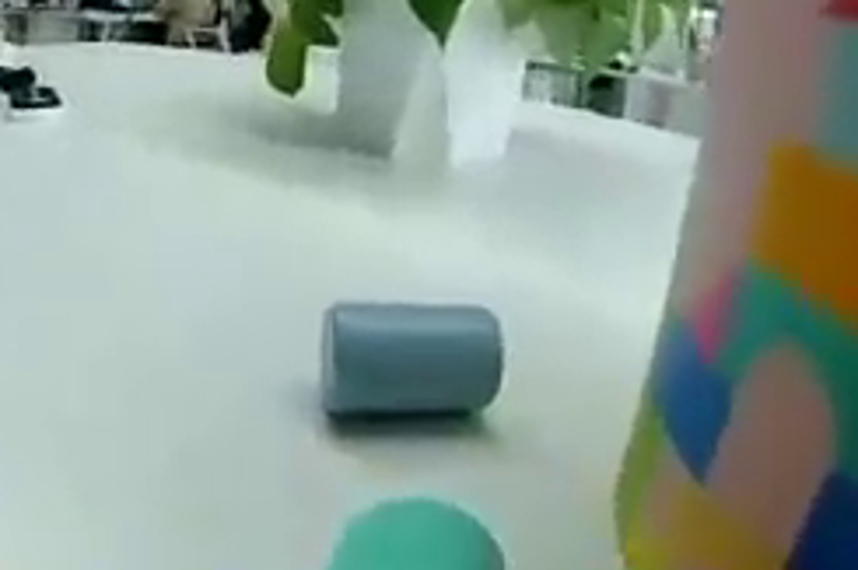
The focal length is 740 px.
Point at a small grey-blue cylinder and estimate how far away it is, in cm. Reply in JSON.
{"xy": [393, 361], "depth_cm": 18.4}
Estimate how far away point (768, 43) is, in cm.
10.5
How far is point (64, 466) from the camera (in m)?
0.160
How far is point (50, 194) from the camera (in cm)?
37.0
